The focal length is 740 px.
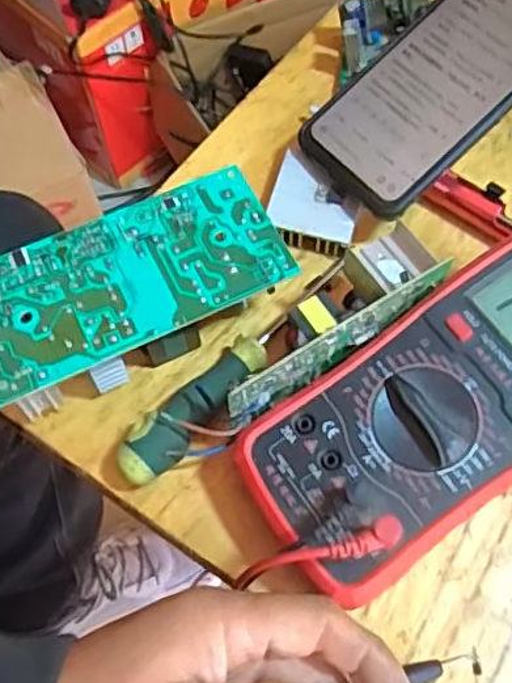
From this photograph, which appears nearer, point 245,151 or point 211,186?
point 211,186

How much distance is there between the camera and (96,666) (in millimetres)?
253

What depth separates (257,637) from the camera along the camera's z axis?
27.2 centimetres

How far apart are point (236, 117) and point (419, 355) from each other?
19.9 centimetres

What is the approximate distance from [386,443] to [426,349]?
46 millimetres

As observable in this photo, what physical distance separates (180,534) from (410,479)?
0.354 feet

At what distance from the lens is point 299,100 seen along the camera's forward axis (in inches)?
17.47

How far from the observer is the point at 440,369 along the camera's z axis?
32.0 cm

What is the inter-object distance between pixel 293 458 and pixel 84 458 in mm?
104

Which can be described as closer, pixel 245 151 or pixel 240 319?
pixel 240 319

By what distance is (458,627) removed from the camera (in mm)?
319

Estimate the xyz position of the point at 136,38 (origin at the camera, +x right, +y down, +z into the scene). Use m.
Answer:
(-0.146, -0.372, 0.905)

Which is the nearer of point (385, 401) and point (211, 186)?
point (385, 401)

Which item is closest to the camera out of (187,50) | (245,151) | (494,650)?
(494,650)

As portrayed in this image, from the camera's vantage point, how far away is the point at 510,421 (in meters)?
0.31

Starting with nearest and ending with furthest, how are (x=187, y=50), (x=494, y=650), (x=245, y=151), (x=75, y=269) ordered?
1. (x=494, y=650)
2. (x=75, y=269)
3. (x=245, y=151)
4. (x=187, y=50)

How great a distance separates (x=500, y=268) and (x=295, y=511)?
5.70 inches

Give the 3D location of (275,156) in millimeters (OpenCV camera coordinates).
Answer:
(11, -107, 423)

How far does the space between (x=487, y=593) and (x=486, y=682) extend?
0.04m

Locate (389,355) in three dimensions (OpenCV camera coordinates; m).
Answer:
(0.059, 0.006, 0.324)

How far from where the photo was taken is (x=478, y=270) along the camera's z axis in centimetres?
33.4

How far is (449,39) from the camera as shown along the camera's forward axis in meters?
0.38

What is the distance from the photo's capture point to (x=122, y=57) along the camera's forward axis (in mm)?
901
